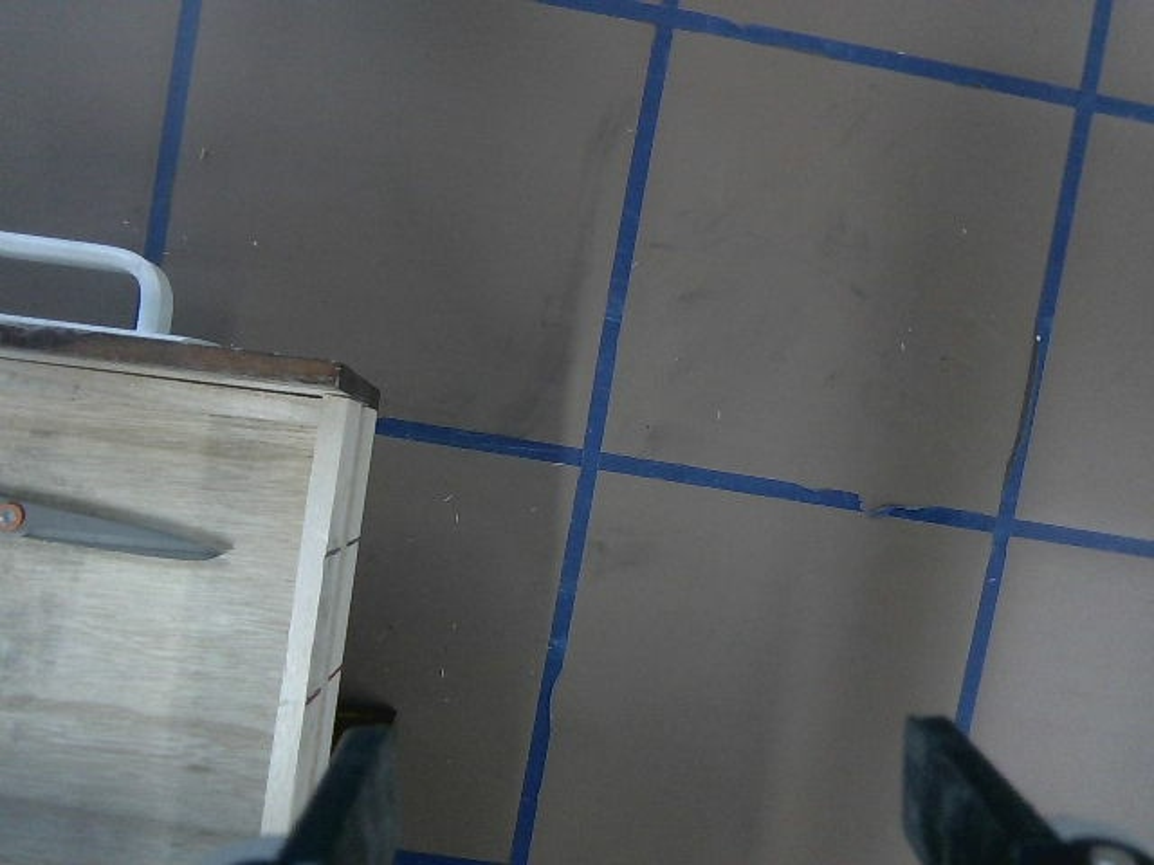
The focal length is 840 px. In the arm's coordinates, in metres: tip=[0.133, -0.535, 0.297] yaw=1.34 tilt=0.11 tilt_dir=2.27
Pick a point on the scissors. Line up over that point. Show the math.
Scissors: pixel (26, 518)
Where the gripper would land: (572, 533)
Gap right in the picture ≈ -0.218 m
Gap up in the picture ≈ 0.029 m
Picture right, in the arm's axes = (cos(yaw), sin(yaw)) = (cos(1.34), sin(1.34)) = (0.229, 0.973)
Picture up, in the arm's axes = (-sin(yaw), cos(yaw)) = (-0.973, 0.229)
Move = gap right · picture right + gap up · picture up = -0.218 · (0.229, 0.973) + 0.029 · (-0.973, 0.229) = (-0.078, -0.205) m
New position = tip + move = (0.133, -0.535) + (-0.078, -0.205) = (0.055, -0.740) m
Distance to move = √((-0.078)² + (-0.205)²) = 0.219 m
Lined up already (within 0.02 m)? 0.219 ≥ 0.02, so no
